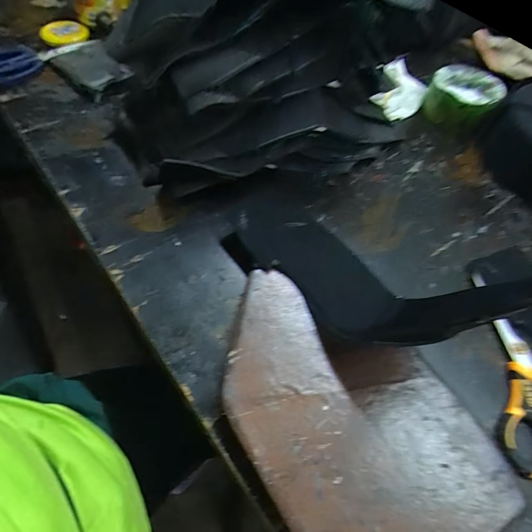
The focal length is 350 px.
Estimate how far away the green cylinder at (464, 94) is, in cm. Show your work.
Edge pixels: (425, 94), (506, 94)
Physical span ≈ 11.9 cm
Span in the image = 506 - 425 = 81 px
Distance = focal length * physical span / span in the image = 350 * 11.9 / 81 = 51.4 cm
